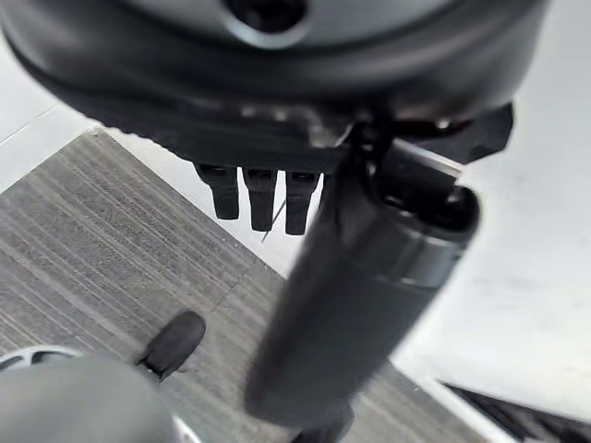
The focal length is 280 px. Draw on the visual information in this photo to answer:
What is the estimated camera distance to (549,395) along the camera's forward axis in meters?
0.343

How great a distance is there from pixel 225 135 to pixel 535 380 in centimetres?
44.4

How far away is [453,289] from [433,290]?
218 millimetres

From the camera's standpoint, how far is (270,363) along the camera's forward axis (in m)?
0.098

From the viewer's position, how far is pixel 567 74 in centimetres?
9.1

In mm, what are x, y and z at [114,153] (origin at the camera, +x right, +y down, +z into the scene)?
(-414, -168, 600)

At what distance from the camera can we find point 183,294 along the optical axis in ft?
1.875

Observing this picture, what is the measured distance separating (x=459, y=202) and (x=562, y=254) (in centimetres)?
14.2

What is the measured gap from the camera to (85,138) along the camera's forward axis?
58.9cm

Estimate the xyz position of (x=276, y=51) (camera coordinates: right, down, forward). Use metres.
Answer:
(-0.005, -0.029, 0.045)

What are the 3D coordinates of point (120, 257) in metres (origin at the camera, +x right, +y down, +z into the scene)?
(-0.372, 0.049, 0.559)

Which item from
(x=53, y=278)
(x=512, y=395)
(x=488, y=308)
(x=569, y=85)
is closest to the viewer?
(x=569, y=85)

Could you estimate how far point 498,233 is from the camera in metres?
0.167

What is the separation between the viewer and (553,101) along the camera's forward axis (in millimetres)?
99

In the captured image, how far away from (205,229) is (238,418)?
0.387 meters

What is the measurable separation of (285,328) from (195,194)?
0.534 meters

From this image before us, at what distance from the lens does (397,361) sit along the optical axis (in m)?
0.651

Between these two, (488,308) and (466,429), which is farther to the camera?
(466,429)

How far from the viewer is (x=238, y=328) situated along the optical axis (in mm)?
585

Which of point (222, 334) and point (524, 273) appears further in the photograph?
point (222, 334)

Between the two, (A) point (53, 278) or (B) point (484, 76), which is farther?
(A) point (53, 278)

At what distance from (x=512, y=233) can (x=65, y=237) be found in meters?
0.712

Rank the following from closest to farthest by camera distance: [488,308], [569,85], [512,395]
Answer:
[569,85] → [488,308] → [512,395]
